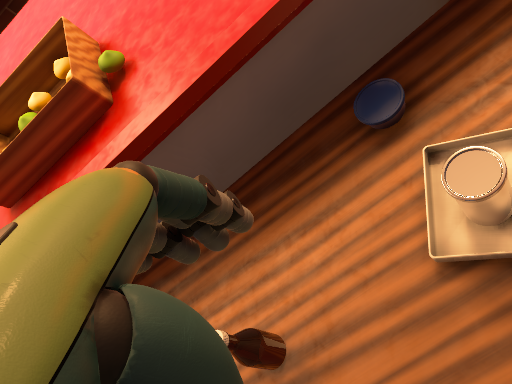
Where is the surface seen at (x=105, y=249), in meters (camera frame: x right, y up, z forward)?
(-0.034, -0.013, 0.101)

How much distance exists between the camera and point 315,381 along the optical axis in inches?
32.33

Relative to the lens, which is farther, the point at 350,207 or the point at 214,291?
the point at 214,291

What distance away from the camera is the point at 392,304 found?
794mm

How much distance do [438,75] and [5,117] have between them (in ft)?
4.03

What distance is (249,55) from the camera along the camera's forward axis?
965 millimetres

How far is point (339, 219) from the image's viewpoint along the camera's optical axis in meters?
0.92

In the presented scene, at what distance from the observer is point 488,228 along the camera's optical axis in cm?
74.6

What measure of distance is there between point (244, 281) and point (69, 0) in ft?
4.09

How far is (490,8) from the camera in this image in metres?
0.91

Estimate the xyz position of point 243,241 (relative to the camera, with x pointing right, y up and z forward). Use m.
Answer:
(-0.030, -0.117, 1.050)

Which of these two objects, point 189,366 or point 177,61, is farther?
point 177,61

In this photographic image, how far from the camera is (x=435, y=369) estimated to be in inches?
28.14

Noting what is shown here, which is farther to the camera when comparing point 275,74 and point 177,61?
point 275,74

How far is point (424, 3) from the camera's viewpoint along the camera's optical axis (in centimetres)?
109.5

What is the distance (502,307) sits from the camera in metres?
0.69

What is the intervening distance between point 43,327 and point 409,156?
88.2 cm

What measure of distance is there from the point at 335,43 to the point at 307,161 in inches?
12.06

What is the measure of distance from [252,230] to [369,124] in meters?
0.36

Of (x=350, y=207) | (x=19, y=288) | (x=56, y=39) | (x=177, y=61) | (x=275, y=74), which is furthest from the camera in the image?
(x=56, y=39)

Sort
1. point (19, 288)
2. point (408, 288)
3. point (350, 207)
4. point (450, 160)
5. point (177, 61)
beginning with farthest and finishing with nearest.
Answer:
point (177, 61)
point (350, 207)
point (408, 288)
point (450, 160)
point (19, 288)

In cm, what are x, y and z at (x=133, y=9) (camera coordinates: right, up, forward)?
(-34.5, 51.4, 125.2)

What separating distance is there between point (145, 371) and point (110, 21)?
1396 millimetres
